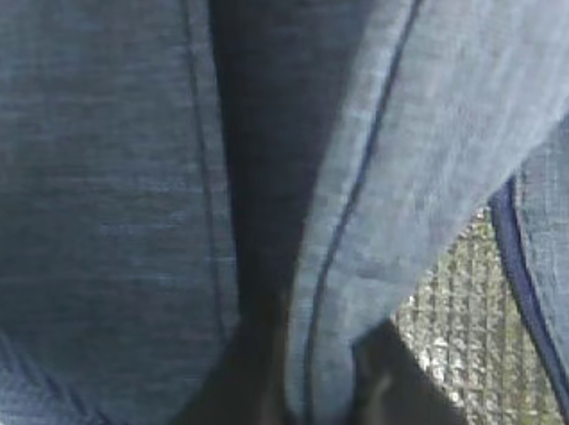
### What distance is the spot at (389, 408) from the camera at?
Around 8.3cm.

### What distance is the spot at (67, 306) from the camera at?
Around 13.7cm.

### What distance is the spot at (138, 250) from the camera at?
Around 13.7cm.

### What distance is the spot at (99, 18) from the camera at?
Around 13.3cm.

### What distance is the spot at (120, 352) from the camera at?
Around 13.7cm.

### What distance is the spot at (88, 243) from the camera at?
Around 13.6cm.

